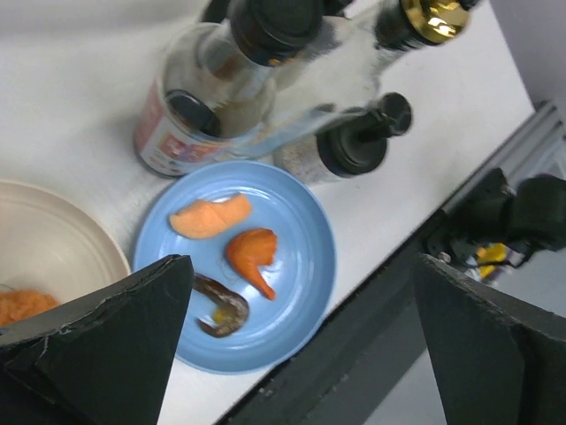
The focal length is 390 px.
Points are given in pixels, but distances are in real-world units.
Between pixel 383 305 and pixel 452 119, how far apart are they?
28.1cm

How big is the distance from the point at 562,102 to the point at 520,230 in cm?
38.0

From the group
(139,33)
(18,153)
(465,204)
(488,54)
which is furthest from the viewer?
(488,54)

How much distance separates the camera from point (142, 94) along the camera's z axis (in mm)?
358

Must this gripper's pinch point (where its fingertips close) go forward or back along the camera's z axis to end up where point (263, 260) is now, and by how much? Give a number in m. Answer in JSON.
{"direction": "forward", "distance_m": 0.231}

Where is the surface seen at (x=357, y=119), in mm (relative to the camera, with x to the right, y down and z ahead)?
(63, -78, 323)

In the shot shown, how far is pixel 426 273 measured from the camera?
0.129 m

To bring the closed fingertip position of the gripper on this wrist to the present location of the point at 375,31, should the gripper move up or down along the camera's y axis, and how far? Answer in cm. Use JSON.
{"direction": "up", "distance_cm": 10.4}

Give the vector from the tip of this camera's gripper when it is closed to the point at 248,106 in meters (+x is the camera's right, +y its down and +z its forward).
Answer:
(-0.024, -0.074, 0.050)

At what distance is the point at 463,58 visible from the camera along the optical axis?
0.552 meters

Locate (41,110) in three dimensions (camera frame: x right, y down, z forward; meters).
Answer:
(-0.197, -0.083, 0.322)

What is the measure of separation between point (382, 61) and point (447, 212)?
380 mm

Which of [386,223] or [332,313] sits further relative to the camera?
[386,223]

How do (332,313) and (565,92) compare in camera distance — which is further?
(565,92)

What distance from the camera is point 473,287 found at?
0.330ft

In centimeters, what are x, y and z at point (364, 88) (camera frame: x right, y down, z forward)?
(4.9, -7.4, 22.7)

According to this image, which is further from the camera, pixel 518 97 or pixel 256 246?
pixel 518 97

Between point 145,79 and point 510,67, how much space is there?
0.563 meters

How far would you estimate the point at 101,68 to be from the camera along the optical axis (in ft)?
1.127

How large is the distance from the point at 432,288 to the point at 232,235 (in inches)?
10.85

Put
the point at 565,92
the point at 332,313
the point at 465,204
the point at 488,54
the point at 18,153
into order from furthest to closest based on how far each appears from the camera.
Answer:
the point at 565,92 > the point at 488,54 > the point at 465,204 > the point at 332,313 > the point at 18,153

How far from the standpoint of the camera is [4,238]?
304 mm

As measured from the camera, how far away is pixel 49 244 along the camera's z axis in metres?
0.316

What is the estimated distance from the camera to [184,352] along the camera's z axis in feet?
1.122

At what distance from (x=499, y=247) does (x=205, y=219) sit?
0.427m

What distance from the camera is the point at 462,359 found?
0.099m

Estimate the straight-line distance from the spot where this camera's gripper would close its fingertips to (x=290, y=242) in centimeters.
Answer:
25.8
